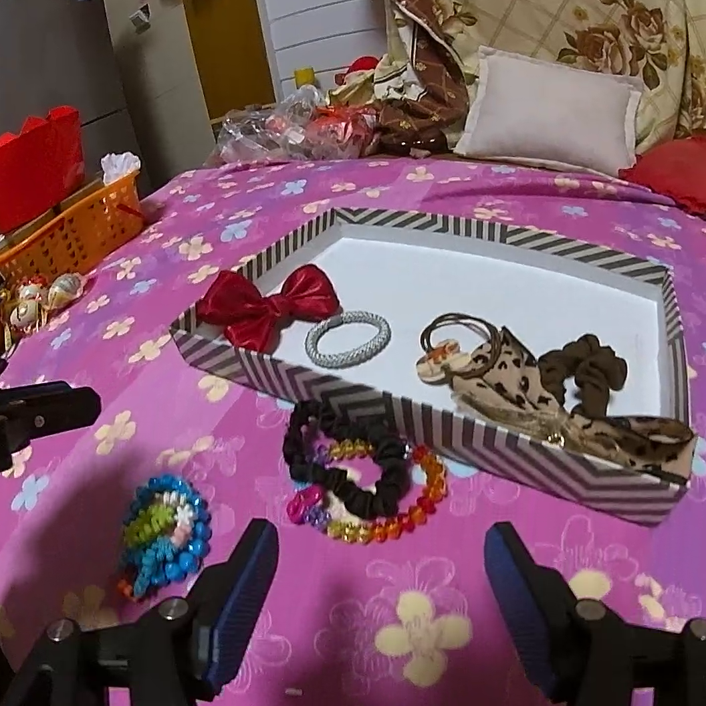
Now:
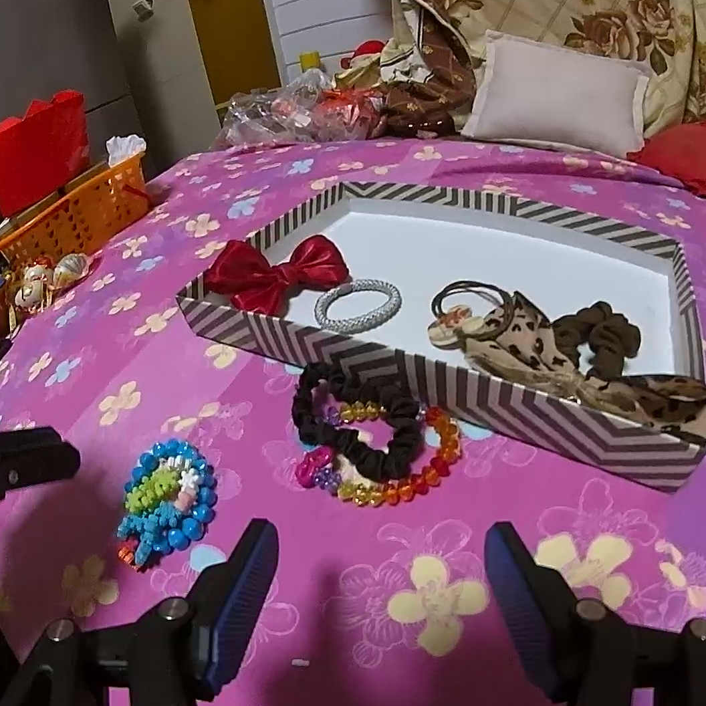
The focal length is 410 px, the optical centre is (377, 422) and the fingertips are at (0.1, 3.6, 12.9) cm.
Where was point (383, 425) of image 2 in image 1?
[371, 463]
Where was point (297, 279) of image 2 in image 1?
[288, 311]
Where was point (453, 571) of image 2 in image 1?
[438, 606]
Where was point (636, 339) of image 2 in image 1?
[622, 372]
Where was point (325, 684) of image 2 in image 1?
out of view
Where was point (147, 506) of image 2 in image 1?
[144, 541]
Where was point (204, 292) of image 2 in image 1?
[196, 324]
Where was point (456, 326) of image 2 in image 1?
[443, 362]
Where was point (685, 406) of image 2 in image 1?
[666, 447]
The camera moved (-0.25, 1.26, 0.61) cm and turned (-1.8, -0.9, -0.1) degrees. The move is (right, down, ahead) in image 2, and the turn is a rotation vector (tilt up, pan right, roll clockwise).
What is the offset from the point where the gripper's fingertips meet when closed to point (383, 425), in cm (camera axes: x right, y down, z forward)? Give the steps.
Same point in image 1: (371, 463)
Lens distortion: small
With the camera's turn undone = (371, 463) rotated by (1.8, 0.9, 0.1) degrees = (377, 450)
Disparity in y = 450 - 425 = 25 px
Pixels from centre = 450 - 422 = 28 px
Depth = (focal length × move down - pixels from centre × move ahead) / disparity = (410 × 1.26 - 28 × 0.61) / 25 = (516.6 - 17.08) / 25 = 499.52 / 25 = 20.0 cm
Right of the camera = (x - centre x) × depth / focal length = (383 - 377) × 20.0 / 410 = 0.3 cm
Down from the camera = (y - centre y) × depth / focal length = (425 - 422) × 20.0 / 410 = 0.1 cm
Offset = (right, down, depth) - fingertips = (0.3, 0.1, 20.0) - (0.1, 3.6, 12.9) = (0.2, -3.5, 7.1) cm
Would closing now pinch that exact spot? no
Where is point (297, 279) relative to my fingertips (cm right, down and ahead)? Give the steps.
Same point in image 1: (288, 311)
Lens distortion: too large to triangulate
Estimated depth ≈ 28.4 cm
Right of the camera ≈ -5.9 cm
Down from the camera ≈ -10.5 cm
Offset = (right, down, depth) - fingertips = (-5.9, -10.5, 28.4) - (0.1, 3.6, 12.9) = (-6.0, -14.1, 15.5) cm
Would closing now pinch that exact spot? no
